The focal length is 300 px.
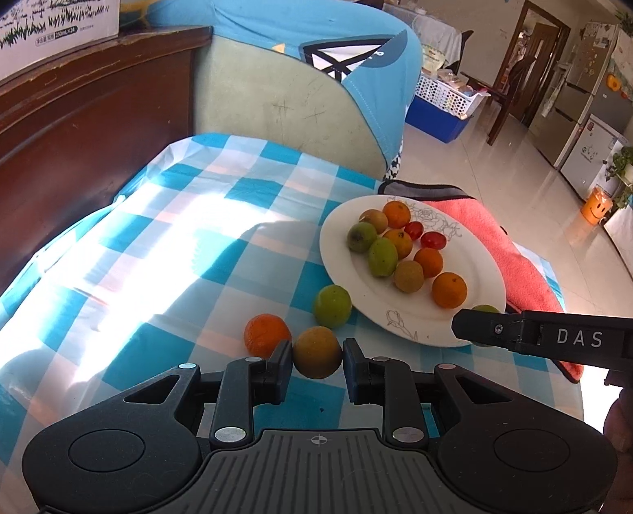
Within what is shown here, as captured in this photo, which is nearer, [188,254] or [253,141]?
[188,254]

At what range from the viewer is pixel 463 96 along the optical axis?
1.34m

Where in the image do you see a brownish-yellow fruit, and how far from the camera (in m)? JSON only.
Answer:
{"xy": [317, 351], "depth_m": 0.135}

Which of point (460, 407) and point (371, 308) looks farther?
point (371, 308)

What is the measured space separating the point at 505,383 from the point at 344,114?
370mm

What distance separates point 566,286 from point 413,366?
3.905ft

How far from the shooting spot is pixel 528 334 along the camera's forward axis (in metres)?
0.10

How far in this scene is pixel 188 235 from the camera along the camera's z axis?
276 millimetres

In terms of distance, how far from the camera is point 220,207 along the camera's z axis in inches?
12.36

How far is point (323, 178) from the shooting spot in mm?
397

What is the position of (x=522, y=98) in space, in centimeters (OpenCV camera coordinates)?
(298.0, -238.0, 324.1)

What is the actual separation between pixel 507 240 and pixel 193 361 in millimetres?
373

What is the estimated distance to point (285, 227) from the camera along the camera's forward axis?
310 mm

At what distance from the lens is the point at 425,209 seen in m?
0.36

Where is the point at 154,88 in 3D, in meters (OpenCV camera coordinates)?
(-0.199, -0.210, 0.294)

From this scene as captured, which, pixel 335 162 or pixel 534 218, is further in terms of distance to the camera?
pixel 534 218

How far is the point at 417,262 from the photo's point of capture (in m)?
0.26

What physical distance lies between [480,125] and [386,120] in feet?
8.34
